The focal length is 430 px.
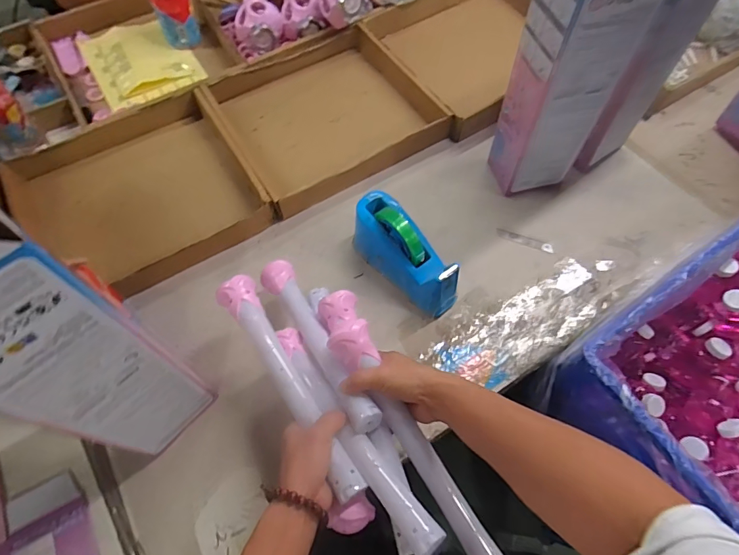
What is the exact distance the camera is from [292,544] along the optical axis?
37.9cm

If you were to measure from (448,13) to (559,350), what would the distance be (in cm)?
87.9

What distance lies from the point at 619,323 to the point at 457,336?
0.726ft

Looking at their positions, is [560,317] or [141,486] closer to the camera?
[141,486]

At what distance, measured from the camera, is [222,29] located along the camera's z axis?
100.2cm

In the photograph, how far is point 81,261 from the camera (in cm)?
52.3

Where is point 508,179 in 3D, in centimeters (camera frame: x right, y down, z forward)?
(24.9, -17.5, 76.3)

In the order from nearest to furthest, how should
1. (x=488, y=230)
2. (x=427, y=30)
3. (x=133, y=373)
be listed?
1. (x=133, y=373)
2. (x=488, y=230)
3. (x=427, y=30)

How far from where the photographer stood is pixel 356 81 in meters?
0.940

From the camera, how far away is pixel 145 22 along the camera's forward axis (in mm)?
1019

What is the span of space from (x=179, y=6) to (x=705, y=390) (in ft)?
3.972

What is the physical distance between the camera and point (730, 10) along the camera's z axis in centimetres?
92.7

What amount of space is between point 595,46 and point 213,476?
0.748 meters

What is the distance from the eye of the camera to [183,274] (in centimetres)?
70.3

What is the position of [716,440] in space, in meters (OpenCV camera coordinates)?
(0.482, 0.227, 0.591)

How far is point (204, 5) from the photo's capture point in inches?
38.68

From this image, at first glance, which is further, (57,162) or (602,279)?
(57,162)

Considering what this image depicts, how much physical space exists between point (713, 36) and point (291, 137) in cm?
98.0

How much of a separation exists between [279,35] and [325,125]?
0.238 meters

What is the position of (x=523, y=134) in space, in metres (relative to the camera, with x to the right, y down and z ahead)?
(0.244, -0.227, 0.675)

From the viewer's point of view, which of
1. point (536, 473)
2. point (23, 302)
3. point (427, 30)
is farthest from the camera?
point (427, 30)

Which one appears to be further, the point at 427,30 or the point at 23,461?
the point at 427,30

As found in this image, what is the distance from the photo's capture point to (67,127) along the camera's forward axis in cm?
87.3
